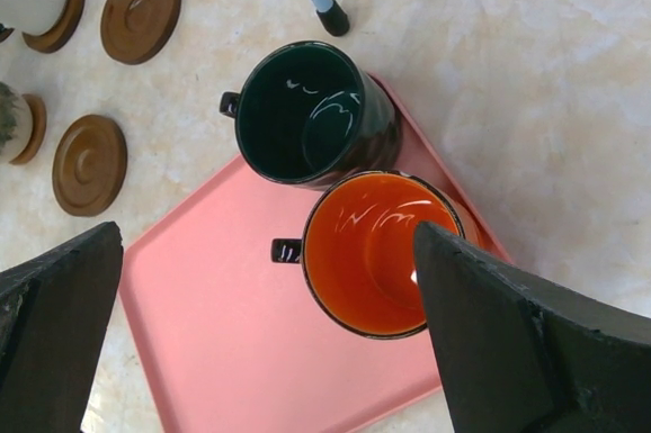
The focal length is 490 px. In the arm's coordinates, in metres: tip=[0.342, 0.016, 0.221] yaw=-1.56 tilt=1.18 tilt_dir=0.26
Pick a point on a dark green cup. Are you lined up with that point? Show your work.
Dark green cup: at (314, 113)
Spot straight below the gripper: (430, 261)
Offset right in the picture ≈ -0.074 m
Offset up in the picture ≈ 0.111 m
Picture right, in the arm's axes = (cos(yaw), sin(yaw)) = (cos(-1.56), sin(-1.56)) = (0.011, -1.000)
Picture up, in the arm's axes = (-sin(yaw), cos(yaw)) = (1.000, 0.011)
Move = offset right × picture right + offset up × picture up = -0.074 × (0.011, -1.000) + 0.111 × (1.000, 0.011) = (0.110, 0.075) m
New position = tip + move = (0.342, 0.016) + (0.110, 0.075) = (0.452, 0.091) m
Distance to move = √(0.110² + 0.075²) = 0.133 m
Lined up (within 0.02 m)? 0.133 ≥ 0.02, so no
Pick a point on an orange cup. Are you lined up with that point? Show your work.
Orange cup: at (371, 253)
Spot straight below the gripper: (430, 261)
Offset right in the picture ≈ -0.033 m
Offset up in the picture ≈ 0.004 m
Picture right, in the arm's axes = (cos(yaw), sin(yaw)) = (cos(-1.56), sin(-1.56)) = (0.011, -1.000)
Picture up, in the arm's axes = (-sin(yaw), cos(yaw)) = (1.000, 0.011)
Move = offset right × picture right + offset up × picture up = -0.033 × (0.011, -1.000) + 0.004 × (1.000, 0.011) = (0.004, 0.033) m
New position = tip + move = (0.342, 0.016) + (0.004, 0.033) = (0.346, 0.049) m
Distance to move = √(0.004² + 0.033²) = 0.033 m
Lined up (within 0.02 m)? 0.033 ≥ 0.02, so no
